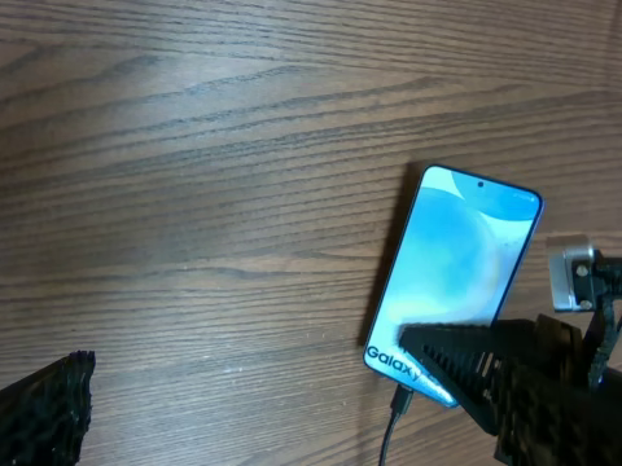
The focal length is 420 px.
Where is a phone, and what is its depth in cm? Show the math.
Position in the image: (474, 214)
Opposite edges: (404, 384), (487, 179)
Size in pixels = √((487 − 404)² + (384 − 179)²) = 221 px
Actual size ≈ 15.8 cm
Depth = focal length × actual size / size in pixels = 420 × 15.8 / 221 = 30.0 cm
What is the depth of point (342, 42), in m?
0.259
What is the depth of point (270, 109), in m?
0.255
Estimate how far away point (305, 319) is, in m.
0.306
